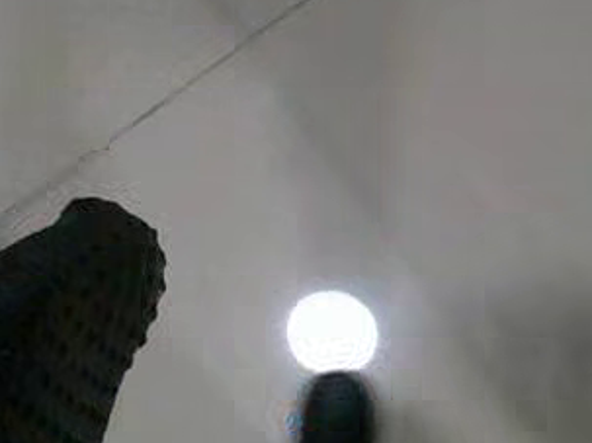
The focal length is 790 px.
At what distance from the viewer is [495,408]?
613 millimetres

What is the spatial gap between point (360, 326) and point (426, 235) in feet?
0.30

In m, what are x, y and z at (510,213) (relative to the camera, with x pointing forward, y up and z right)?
(0.643, 0.006, 0.176)

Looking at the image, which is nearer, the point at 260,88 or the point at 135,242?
the point at 135,242

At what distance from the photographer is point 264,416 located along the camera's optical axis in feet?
2.08

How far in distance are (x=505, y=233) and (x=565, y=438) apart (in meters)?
0.16

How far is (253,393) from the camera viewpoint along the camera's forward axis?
0.64m

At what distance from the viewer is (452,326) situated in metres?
0.63

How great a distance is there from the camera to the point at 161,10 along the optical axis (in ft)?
2.37

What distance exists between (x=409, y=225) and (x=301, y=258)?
0.09 meters

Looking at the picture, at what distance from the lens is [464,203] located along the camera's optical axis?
2.127ft

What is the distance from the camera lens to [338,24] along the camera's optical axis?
27.20 inches

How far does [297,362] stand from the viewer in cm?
64.1

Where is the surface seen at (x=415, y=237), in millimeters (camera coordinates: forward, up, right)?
(649, -13, 98)

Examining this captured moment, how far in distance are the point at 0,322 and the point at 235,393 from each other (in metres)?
0.58

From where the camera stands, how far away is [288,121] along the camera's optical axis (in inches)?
26.69

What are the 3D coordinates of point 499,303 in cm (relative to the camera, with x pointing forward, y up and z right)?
(62.9, -6.6, 16.2)

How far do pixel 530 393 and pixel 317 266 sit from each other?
0.20 m

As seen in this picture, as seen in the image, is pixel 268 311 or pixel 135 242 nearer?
pixel 135 242

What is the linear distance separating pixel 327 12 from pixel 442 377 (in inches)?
12.87
